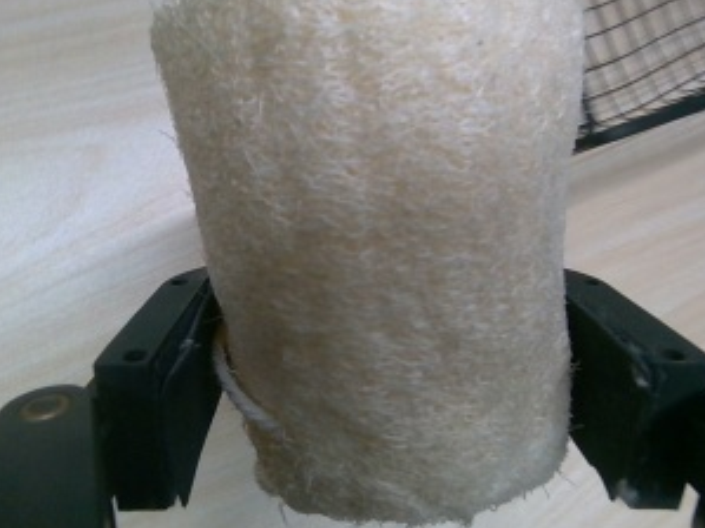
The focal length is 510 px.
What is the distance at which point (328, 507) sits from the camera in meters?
0.073

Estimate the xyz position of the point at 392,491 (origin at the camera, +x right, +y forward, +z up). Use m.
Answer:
(0.005, 0.070, -0.031)

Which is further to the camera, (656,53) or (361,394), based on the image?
(656,53)

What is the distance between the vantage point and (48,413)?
6.3 centimetres

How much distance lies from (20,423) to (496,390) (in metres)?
0.061

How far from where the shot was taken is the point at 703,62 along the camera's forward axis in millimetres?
258

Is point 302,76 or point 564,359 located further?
point 564,359

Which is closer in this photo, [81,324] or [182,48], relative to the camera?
[182,48]

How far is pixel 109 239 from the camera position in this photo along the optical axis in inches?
6.48

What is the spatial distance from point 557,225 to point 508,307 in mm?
14

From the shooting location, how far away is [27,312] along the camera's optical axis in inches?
6.14

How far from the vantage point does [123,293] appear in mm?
166

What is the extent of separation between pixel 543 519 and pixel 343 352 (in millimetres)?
199

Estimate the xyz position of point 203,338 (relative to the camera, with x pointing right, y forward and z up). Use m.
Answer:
(-0.024, 0.082, -0.012)

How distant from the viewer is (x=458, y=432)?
0.069 metres

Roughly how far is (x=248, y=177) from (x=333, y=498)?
4.6 centimetres

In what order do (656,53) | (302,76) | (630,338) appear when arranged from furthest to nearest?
(656,53) → (630,338) → (302,76)

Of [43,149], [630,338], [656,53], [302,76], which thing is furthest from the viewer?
[656,53]

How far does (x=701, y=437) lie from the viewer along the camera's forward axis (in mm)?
70

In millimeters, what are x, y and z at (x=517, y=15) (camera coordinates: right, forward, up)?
(18, 58, 28)

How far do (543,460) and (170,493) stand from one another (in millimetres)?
54

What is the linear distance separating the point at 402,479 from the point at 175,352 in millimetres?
37

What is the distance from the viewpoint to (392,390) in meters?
0.066
